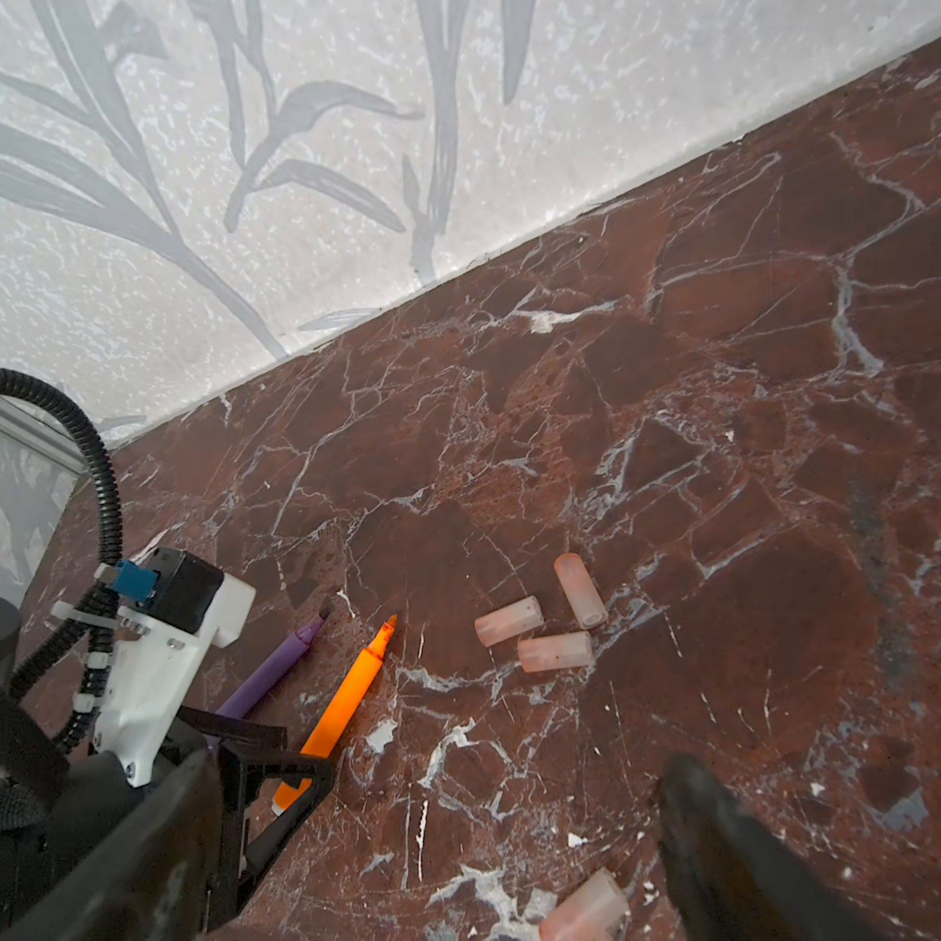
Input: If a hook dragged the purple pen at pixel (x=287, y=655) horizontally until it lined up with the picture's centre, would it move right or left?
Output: right
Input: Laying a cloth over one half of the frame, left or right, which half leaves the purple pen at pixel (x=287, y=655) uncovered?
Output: right
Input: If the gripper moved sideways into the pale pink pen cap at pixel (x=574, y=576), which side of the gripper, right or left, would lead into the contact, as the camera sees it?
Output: right
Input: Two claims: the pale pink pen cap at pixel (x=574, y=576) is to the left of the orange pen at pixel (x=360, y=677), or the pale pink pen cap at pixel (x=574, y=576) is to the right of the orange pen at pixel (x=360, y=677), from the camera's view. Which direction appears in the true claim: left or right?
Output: right
